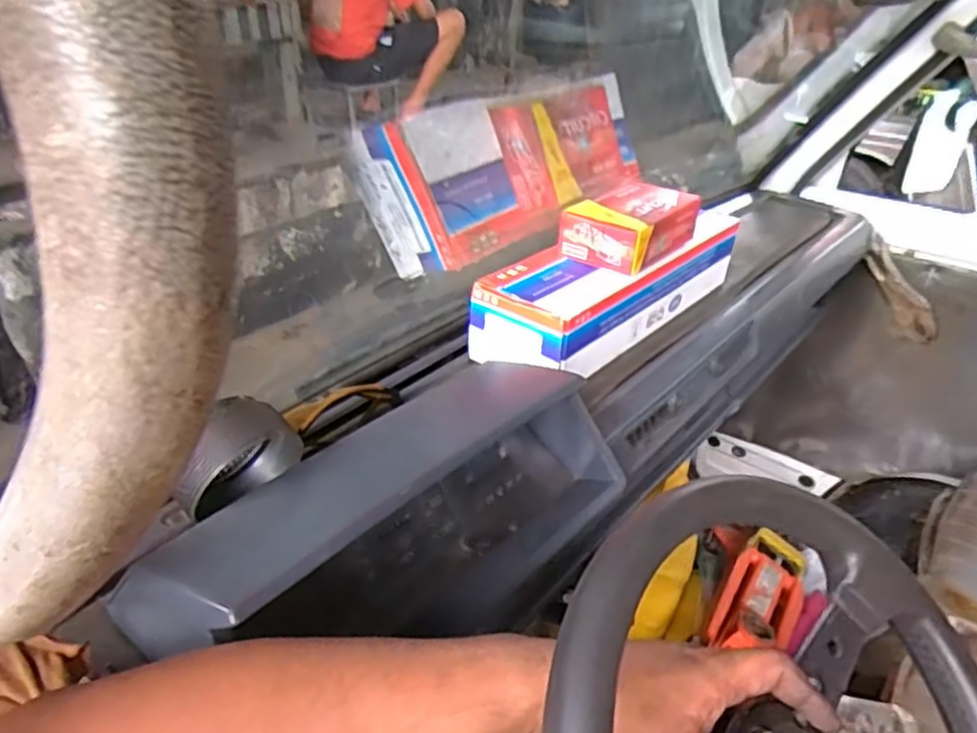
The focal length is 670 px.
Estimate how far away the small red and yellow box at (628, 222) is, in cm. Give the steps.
Endpoints: (559, 228), (695, 228)
Actual span: about 15.5 cm
Span in pixels = 695 - 559 = 136 px
Distance = focal length * actual span / span in pixels = 670 * 15.5 / 136 = 76.4 cm
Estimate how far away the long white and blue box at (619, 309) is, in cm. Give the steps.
Endpoints: (467, 333), (727, 271)
Actual span: about 32.1 cm
Span in pixels = sqrt((727 - 467)^2 + (333 - 271)^2) = 267 px
Distance = focal length * actual span / span in pixels = 670 * 32.1 / 267 = 80.6 cm
